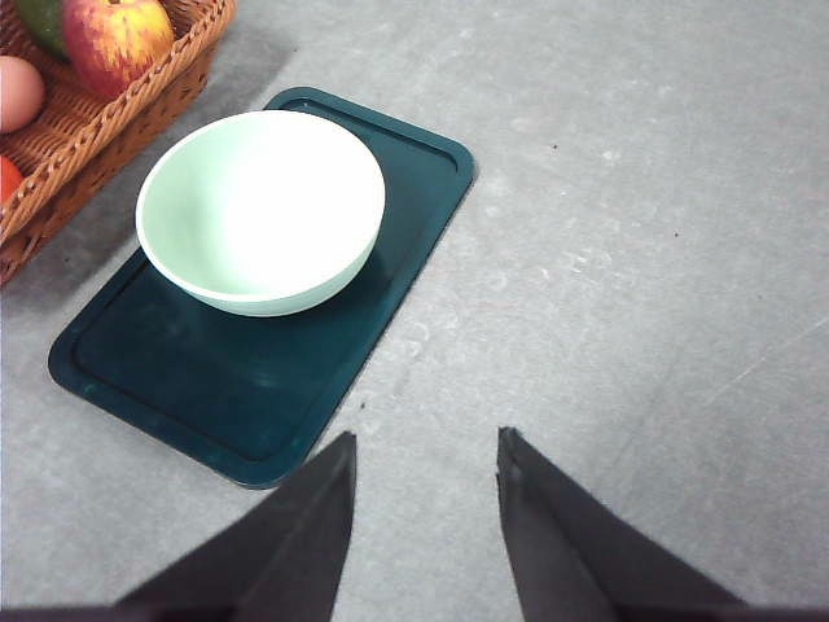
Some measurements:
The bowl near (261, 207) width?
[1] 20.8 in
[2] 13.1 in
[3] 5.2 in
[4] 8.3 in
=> 3
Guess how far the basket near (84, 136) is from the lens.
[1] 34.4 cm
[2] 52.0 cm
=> 1
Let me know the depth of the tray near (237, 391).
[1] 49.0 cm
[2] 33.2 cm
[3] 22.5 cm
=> 2
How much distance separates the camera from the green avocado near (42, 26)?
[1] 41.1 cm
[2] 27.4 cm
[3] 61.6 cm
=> 1
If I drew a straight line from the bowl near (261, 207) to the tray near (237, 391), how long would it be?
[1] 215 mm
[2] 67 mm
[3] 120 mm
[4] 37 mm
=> 3
